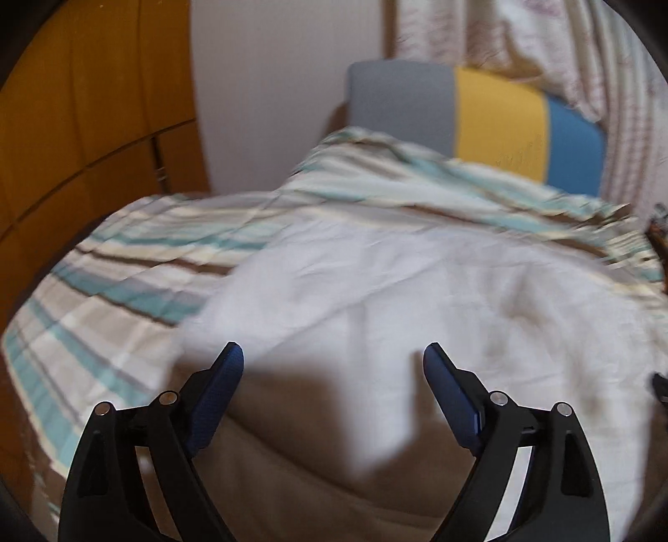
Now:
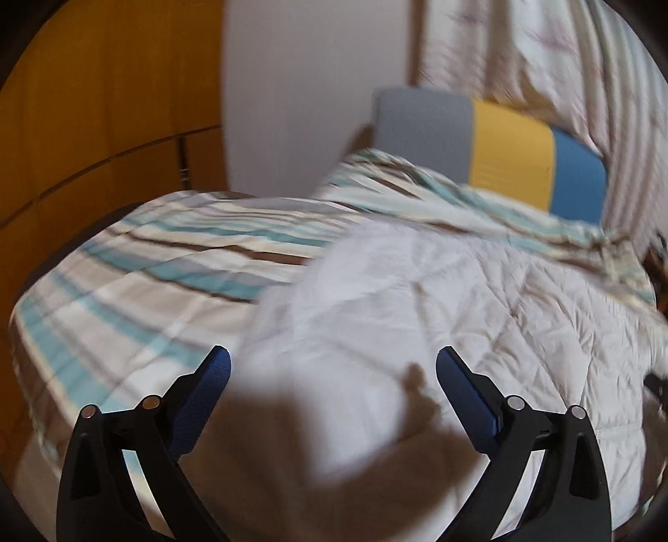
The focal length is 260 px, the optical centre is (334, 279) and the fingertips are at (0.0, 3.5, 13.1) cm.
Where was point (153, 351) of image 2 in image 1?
[103, 384]
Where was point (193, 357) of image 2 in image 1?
[132, 392]
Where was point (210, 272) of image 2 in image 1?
[156, 292]
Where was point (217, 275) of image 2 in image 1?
[162, 295]
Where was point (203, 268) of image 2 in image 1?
[150, 287]
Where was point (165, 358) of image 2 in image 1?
[112, 392]
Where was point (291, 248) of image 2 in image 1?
[231, 256]
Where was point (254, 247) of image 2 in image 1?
[199, 259]
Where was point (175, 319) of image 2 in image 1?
[122, 349]
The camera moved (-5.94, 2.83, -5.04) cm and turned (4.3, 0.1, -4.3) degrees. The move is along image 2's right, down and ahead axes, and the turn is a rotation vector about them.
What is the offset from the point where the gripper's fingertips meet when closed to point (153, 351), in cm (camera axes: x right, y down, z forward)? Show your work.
Same point in image 1: (103, 384)
Lens distortion: too large to triangulate
Estimated depth ≈ 20.8 cm
Right of the camera ≈ -18.2 cm
Down from the camera ≈ 7.3 cm
From the fingertips = (right, down, depth) - fingertips = (-18.2, 7.3, 20.8) - (0.0, 3.5, 13.1) = (-18.2, 3.8, 7.7) cm
Between the fingers? no
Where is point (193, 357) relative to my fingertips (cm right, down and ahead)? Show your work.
Same point in image 1: (132, 392)
Lens distortion: too large to triangulate
Estimated depth ≈ 20.8 cm
Right of the camera ≈ -13.1 cm
Down from the camera ≈ 7.2 cm
From the fingertips = (right, down, depth) - fingertips = (-13.1, 7.2, 20.8) - (0.0, 3.5, 13.1) = (-13.1, 3.7, 7.7) cm
Between the fingers? no
